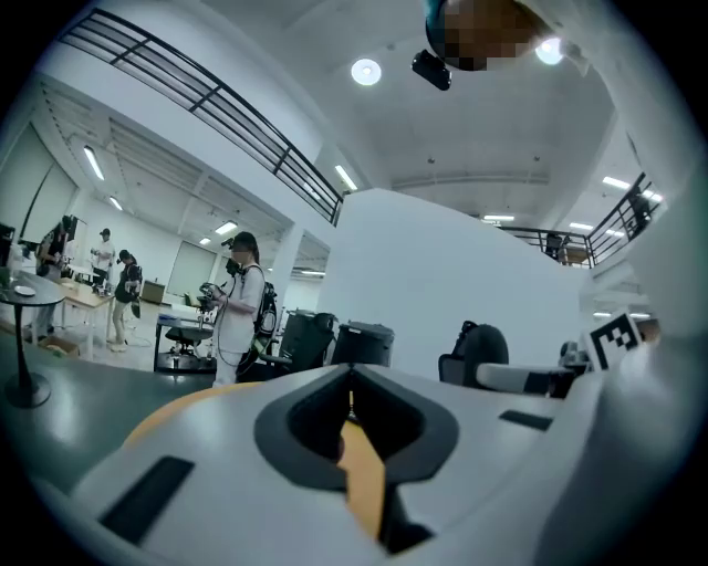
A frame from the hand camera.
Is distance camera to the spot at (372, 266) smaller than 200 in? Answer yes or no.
Yes
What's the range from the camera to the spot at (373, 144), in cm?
416.3 cm
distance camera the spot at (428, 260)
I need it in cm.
218.6 cm
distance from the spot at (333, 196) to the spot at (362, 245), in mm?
1755 mm
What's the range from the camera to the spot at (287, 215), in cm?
220.8 cm
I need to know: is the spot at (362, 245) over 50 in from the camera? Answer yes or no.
Yes
